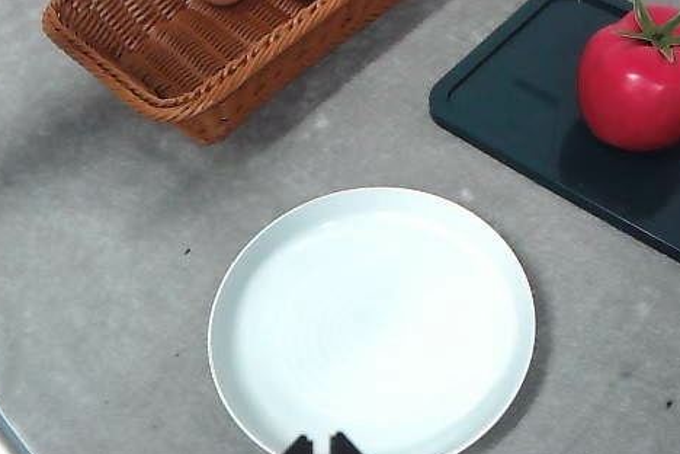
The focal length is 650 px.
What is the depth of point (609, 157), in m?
0.411
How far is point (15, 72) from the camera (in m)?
0.578
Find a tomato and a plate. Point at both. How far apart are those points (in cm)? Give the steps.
Tomato: pixel (650, 66), depth ≈ 35.7 cm
Plate: pixel (372, 317), depth ≈ 38.8 cm
Gap across the image ≈ 20.2 cm
Depth gap = 38.8 - 35.7 = 3.1 cm
Straight-line distance = √(gap across the image² + depth gap²) = √(20.2² + 3.1²) = 20.4 cm
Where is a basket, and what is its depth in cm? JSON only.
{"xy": [195, 66], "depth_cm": 53.0}
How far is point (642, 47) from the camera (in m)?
0.363
